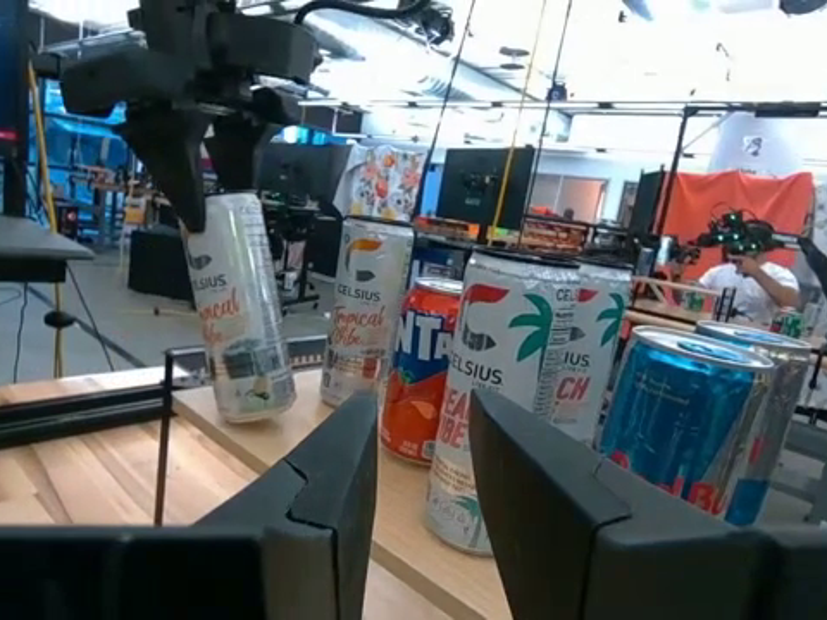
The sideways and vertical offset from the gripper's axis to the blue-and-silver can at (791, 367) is 185 mm to the right and 60 mm down.
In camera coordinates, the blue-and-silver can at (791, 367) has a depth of 260 mm.
